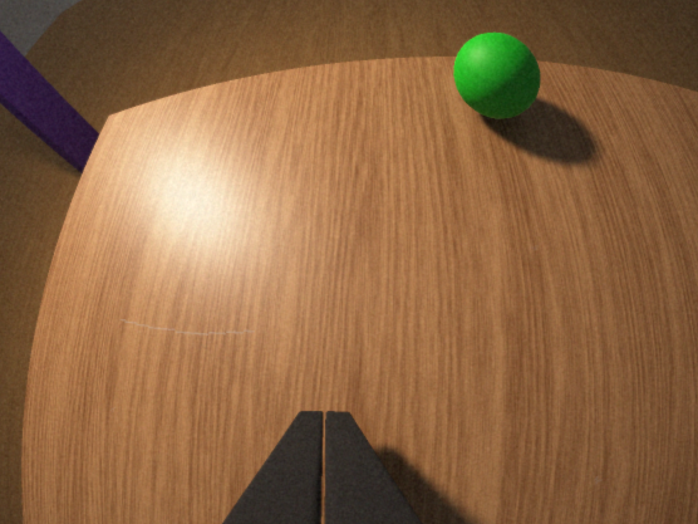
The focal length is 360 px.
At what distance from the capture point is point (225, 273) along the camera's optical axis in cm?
14.3

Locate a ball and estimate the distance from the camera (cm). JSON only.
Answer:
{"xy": [497, 76], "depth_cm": 12.1}

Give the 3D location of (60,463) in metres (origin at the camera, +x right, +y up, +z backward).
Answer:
(-0.144, -0.101, -0.119)

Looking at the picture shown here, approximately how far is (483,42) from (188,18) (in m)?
2.44

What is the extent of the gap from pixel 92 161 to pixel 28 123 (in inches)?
50.30

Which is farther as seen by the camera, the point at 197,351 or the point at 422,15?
the point at 422,15

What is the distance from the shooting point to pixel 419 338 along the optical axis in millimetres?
122

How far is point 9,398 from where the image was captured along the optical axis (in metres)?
0.97

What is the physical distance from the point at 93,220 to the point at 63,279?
3.9cm

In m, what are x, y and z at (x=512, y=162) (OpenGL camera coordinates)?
(0.072, 0.043, -0.142)

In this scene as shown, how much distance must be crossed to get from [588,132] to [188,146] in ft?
0.68

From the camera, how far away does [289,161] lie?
6.27 inches

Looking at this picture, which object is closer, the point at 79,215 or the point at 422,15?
the point at 79,215

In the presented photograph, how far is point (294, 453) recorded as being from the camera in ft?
0.25

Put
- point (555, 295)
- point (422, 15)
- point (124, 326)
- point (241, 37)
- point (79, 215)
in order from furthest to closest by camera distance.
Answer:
point (241, 37) → point (422, 15) → point (79, 215) → point (124, 326) → point (555, 295)

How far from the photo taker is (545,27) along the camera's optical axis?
49.53 inches

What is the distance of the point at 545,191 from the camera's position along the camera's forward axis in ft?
0.44

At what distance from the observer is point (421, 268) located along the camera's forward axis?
0.13m
